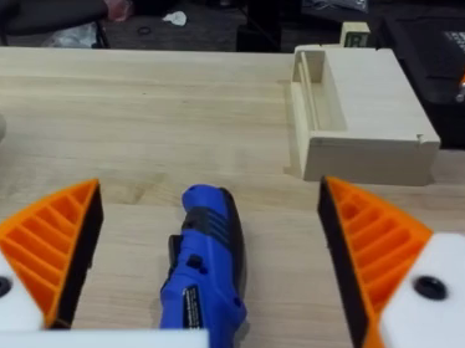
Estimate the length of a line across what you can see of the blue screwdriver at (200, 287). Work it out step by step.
Physical size ≈ 5.6 cm
Endpoints: (162, 286), (243, 289)
Size in the image = √((243 - 162)² + (289 - 286)²) = 81 px
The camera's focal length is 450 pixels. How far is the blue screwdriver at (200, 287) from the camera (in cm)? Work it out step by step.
Depth = focal length × physical size / size in the image = 450 × 5.6 / 81 = 31.1 cm
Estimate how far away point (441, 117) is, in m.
0.434
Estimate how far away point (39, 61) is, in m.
0.627
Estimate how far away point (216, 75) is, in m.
0.593
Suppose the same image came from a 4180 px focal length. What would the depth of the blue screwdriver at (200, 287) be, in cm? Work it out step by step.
Depth = focal length × physical size / size in the image = 4180 × 5.6 / 81 = 289.0 cm
